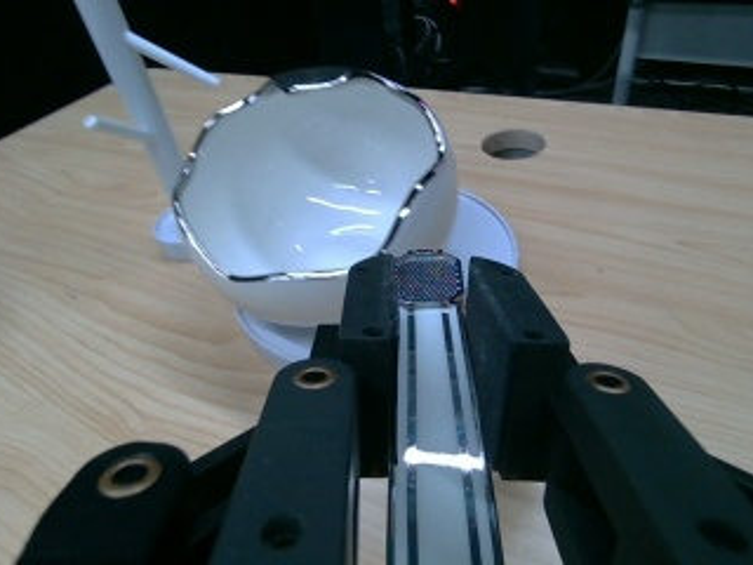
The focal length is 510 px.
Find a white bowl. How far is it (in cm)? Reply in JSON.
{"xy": [316, 187], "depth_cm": 30.7}
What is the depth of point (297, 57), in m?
1.523
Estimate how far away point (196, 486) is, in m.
0.063
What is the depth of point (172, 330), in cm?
30.2
